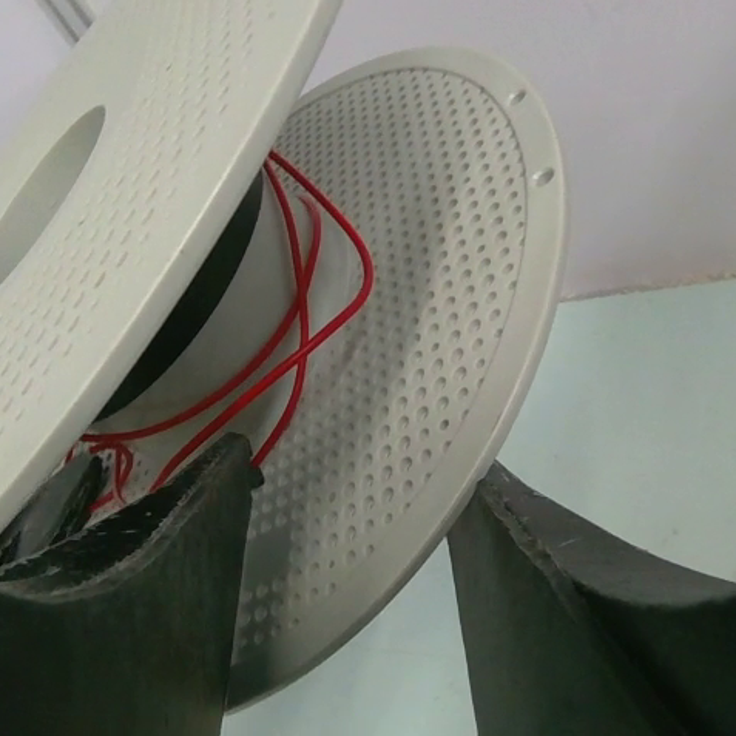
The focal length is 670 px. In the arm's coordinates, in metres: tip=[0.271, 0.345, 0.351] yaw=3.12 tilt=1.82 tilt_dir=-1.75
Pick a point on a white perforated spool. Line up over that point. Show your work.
White perforated spool: at (13, 346)
Where the gripper would land: (345, 449)
Error right in the picture ≈ -0.030 m
Error up in the picture ≈ -0.018 m (measured in the arm's xy plane; from this camera angle, the point appears above the landing spot)
Picture right, in the arm's axes = (cos(yaw), sin(yaw)) = (cos(3.12), sin(3.12)) = (-1.000, 0.022)
Picture up, in the arm's axes = (-sin(yaw), cos(yaw)) = (-0.022, -1.000)
Move = error right × picture right + error up × picture up = -0.030 × (-1.000, 0.022) + (-0.018) × (-0.022, -1.000) = (0.030, 0.017) m
New position = tip + move = (0.271, 0.345) + (0.030, 0.017) = (0.301, 0.362) m
Length of the move = √(0.030² + 0.017²) = 0.034 m
Lined up to begin with (within 0.02 m)? 0.034 ≥ 0.02, so no
